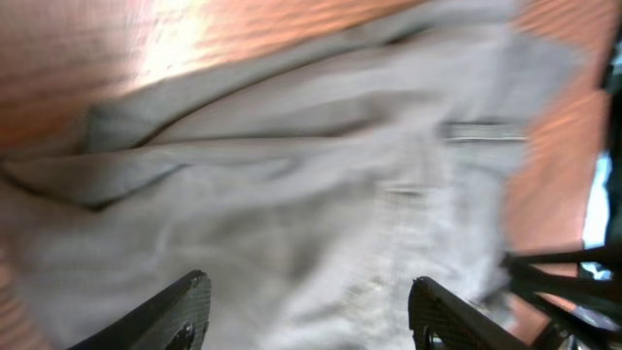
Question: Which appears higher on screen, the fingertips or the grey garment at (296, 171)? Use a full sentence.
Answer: In the photo, the grey garment at (296, 171) appears higher than the fingertips.

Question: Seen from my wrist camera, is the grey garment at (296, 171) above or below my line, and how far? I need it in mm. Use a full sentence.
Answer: In tool coordinates, the vertical delta from the gripper's pointing axis to the grey garment at (296, 171) is 6 mm up.

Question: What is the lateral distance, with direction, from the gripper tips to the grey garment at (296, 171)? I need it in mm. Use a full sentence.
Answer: I need to move sideways to line up with the grey garment at (296, 171), and the move is 7 mm to the left.

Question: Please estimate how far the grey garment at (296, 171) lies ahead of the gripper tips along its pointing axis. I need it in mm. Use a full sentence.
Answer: The remaining forward travel before the fingers are even with the grey garment at (296, 171) is 69 mm.

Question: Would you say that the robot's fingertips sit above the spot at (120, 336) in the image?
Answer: Yes.

